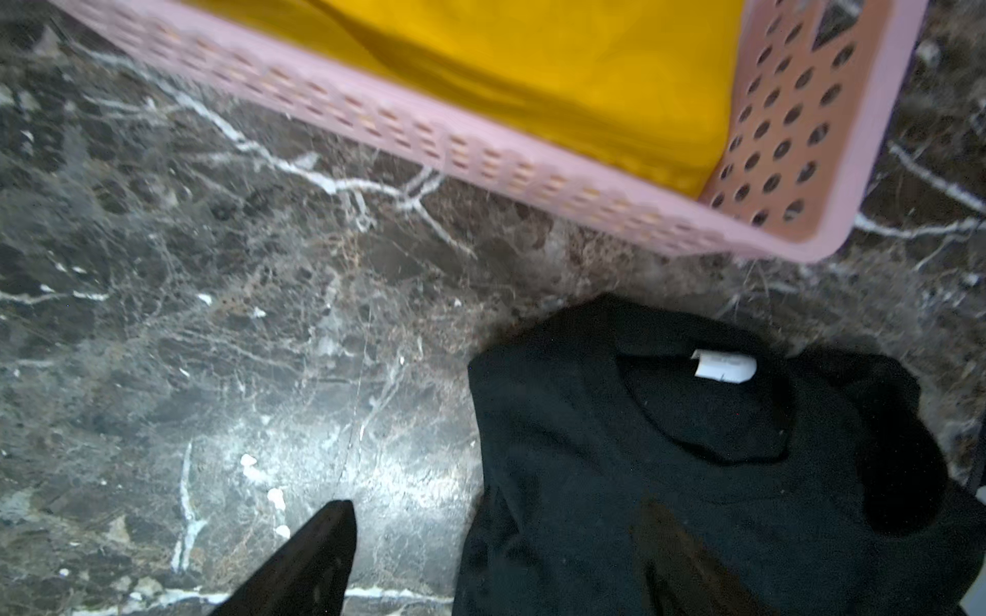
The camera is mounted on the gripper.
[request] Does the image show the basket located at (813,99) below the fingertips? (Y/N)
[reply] N.
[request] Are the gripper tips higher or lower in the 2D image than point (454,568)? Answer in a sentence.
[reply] In the 2D image, the gripper tips appear higher than point (454,568).
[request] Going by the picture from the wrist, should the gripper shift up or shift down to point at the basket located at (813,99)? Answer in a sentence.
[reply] Shift up.
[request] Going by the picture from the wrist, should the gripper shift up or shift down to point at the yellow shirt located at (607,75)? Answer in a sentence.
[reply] Shift up.
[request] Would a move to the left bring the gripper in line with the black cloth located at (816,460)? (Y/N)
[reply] N.
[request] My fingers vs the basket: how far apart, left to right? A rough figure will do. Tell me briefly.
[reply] Something like 131 mm right.
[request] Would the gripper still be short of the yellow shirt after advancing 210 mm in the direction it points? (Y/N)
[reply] N.
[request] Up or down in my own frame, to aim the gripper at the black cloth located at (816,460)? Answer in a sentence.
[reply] Shift down.
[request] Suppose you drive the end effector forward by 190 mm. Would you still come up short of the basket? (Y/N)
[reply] N.
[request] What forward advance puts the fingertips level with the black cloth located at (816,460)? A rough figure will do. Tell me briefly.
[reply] 56 mm in the pointing direction.
